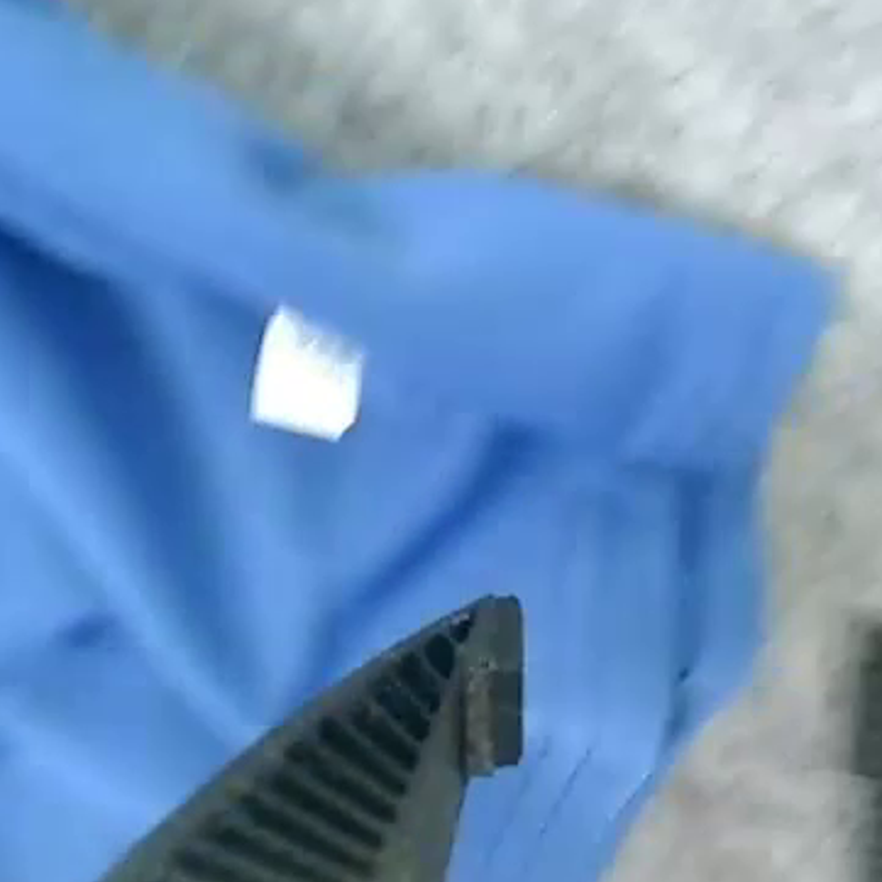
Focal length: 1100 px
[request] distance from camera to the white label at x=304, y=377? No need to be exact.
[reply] 19 centimeters
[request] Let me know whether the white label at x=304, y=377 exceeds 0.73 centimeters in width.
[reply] yes
